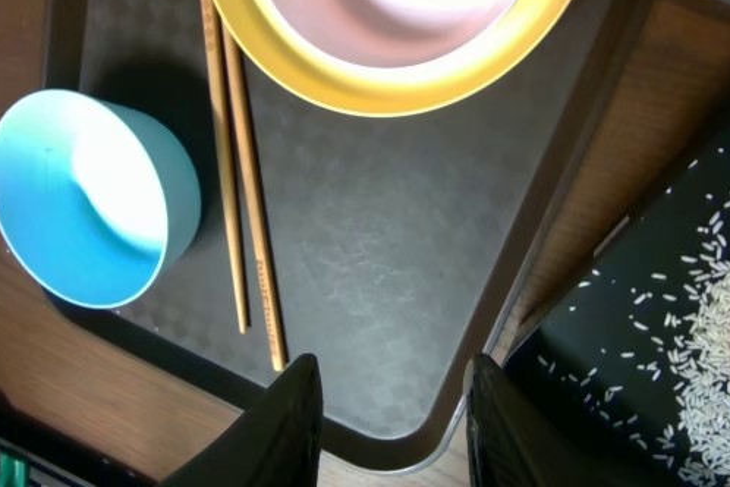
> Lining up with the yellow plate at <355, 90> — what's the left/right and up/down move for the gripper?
Left: 17 millimetres and up: 32 millimetres.
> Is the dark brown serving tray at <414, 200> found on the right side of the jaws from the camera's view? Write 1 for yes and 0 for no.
1
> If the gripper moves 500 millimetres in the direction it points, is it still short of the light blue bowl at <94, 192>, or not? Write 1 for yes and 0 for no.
0
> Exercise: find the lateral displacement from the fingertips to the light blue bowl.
Left: 192 millimetres.
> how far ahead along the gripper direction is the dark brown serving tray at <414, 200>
Approximately 163 millimetres.
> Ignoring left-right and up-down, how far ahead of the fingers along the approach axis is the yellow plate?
Approximately 169 millimetres.
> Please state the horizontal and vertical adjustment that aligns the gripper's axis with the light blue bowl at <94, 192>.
Left: 192 millimetres and down: 40 millimetres.
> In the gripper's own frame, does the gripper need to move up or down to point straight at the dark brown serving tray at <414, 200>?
Down.
